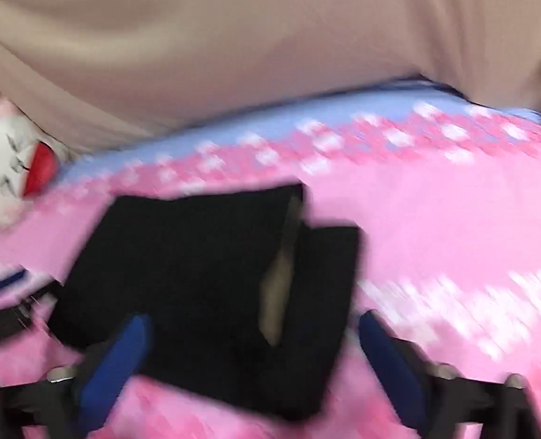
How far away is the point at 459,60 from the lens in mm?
306

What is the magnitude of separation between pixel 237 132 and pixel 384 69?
10.88 inches

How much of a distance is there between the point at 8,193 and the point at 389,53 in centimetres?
100.5

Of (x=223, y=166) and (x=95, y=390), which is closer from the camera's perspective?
(x=95, y=390)

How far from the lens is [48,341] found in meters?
0.270

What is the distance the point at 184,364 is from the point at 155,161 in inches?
17.34

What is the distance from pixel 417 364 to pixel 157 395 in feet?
0.706

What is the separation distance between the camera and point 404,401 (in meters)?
0.068

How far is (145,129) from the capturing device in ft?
1.935

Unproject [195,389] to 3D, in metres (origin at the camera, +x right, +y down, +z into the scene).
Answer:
(-0.055, 0.130, 0.188)

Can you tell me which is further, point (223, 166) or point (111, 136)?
point (111, 136)

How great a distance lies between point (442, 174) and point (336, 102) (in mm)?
234

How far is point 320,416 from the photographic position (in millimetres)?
160

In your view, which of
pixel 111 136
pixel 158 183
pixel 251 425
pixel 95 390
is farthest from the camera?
pixel 111 136

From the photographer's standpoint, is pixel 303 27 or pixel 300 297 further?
pixel 303 27

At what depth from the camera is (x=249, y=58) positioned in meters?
0.377

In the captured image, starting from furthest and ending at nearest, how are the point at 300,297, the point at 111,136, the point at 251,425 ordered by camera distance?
1. the point at 111,136
2. the point at 300,297
3. the point at 251,425

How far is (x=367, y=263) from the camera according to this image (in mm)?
239

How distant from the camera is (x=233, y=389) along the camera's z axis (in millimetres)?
180

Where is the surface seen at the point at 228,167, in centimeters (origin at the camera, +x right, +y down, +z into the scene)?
(-6.3, -7.9, 42.9)

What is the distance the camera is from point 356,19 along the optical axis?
0.308 m

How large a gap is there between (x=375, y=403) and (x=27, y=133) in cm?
101.9

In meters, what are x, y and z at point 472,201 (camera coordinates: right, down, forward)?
(0.210, -0.020, 0.247)
